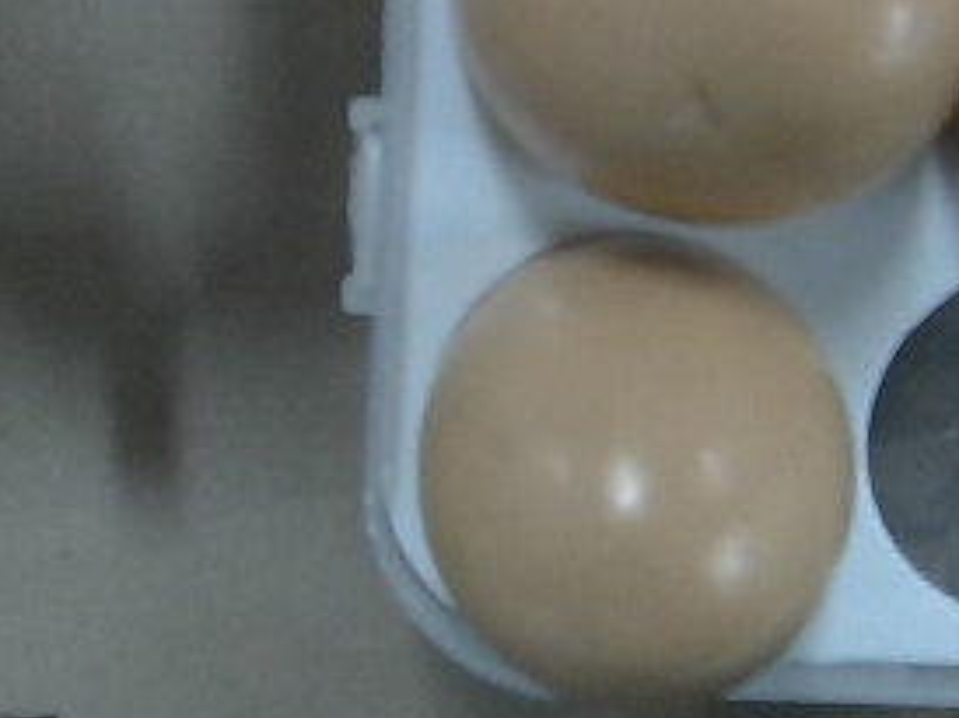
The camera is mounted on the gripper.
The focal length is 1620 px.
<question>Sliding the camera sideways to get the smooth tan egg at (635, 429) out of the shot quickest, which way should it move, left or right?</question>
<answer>left</answer>
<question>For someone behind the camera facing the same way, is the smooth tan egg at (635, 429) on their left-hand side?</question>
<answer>no</answer>
